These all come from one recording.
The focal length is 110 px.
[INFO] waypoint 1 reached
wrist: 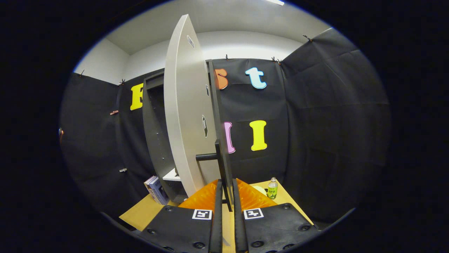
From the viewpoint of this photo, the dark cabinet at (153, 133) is 51.6 centimeters away.
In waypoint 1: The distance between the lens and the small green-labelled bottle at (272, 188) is 59.1 centimeters.
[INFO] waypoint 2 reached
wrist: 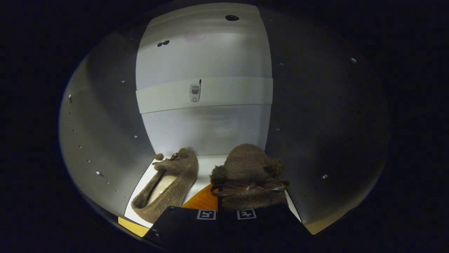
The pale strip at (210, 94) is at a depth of 23.0 centimeters.
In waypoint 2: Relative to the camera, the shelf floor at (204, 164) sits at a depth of 27.7 centimeters.
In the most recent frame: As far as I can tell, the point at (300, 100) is 13.8 centimeters from the camera.
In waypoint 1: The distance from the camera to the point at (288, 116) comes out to 112.2 centimeters.
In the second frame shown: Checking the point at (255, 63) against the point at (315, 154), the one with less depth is the point at (315, 154).
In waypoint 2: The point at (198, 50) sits 18.2 centimeters from the camera.
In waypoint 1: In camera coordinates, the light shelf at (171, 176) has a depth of 51.3 centimeters.
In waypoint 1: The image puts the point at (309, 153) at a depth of 87.8 centimeters.
